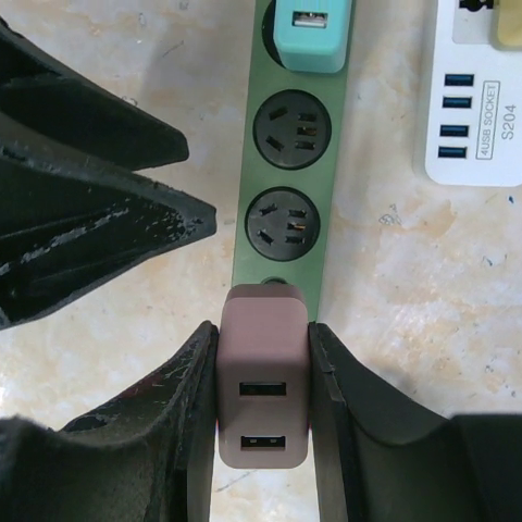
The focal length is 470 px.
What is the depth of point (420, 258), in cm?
25.5
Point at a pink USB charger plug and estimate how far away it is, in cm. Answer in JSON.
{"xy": [263, 352], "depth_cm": 12.2}
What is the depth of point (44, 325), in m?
0.292
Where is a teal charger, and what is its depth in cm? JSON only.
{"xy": [311, 21], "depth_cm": 16.6}
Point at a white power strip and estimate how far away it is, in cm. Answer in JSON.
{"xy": [482, 87], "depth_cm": 20.5}
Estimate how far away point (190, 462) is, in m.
0.075
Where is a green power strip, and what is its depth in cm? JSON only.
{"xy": [273, 81], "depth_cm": 21.7}
